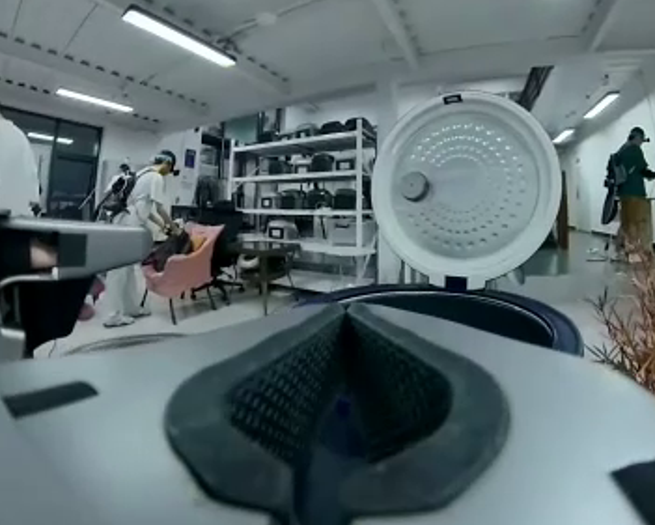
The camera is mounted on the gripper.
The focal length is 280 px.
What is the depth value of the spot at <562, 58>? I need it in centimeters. 184.9
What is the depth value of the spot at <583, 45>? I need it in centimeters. 166.7
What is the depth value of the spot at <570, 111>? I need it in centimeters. 330.8
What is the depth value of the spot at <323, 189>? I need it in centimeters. 326.2
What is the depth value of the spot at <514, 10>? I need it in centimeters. 152.6
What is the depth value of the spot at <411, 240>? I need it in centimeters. 40.6
